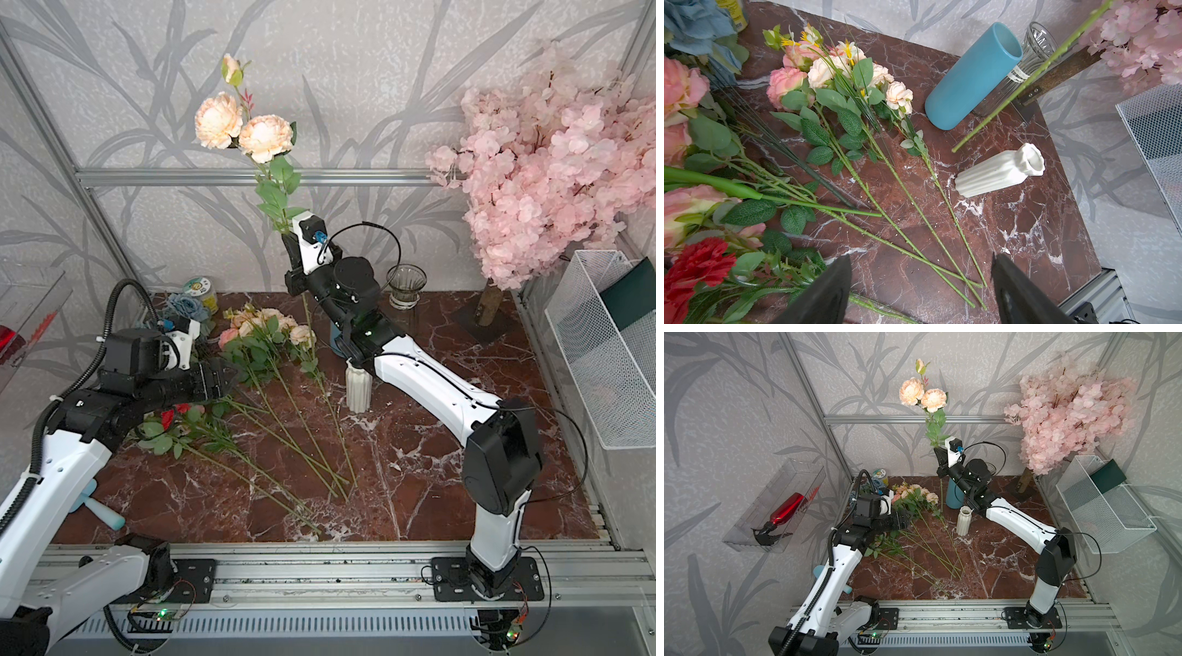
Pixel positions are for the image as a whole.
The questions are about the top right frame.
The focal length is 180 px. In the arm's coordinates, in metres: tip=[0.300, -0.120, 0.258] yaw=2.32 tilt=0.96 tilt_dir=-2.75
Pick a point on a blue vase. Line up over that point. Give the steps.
Blue vase: pixel (969, 78)
Where the gripper would land: (855, 251)
Error right in the picture ≈ 0.143 m
Error up in the picture ≈ 0.270 m
Picture right, in the arm's axes = (cos(yaw), sin(yaw)) = (cos(2.32), sin(2.32)) = (-0.681, 0.732)
Picture up, in the arm's axes = (-sin(yaw), cos(yaw)) = (-0.732, -0.681)
Move = error right · picture right + error up · picture up = 0.143 · (-0.681, 0.732) + 0.270 · (-0.732, -0.681) = (-0.295, -0.079) m
Goal = tip + move = (0.300, -0.120) + (-0.295, -0.079) = (0.005, -0.199) m
Distance to move = √((-0.295)² + (-0.079)²) = 0.305 m
Lined up to begin with (within 0.02 m)? 0.305 ≥ 0.02, so no
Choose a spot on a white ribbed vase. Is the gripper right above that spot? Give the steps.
White ribbed vase: pixel (1000, 171)
Where the gripper would land: (855, 251)
Error right in the picture ≈ 0.208 m
Error up in the picture ≈ 0.116 m
Picture right, in the arm's axes = (cos(yaw), sin(yaw)) = (cos(2.32), sin(2.32)) = (-0.681, 0.732)
Picture up, in the arm's axes = (-sin(yaw), cos(yaw)) = (-0.732, -0.681)
Move = error right · picture right + error up · picture up = 0.208 · (-0.681, 0.732) + 0.116 · (-0.732, -0.681) = (-0.227, 0.073) m
Goal = tip + move = (0.300, -0.120) + (-0.227, 0.073) = (0.073, -0.047) m
Distance to move = √((-0.227)² + 0.073²) = 0.238 m
Lined up (within 0.02 m)? 0.238 ≥ 0.02, so no
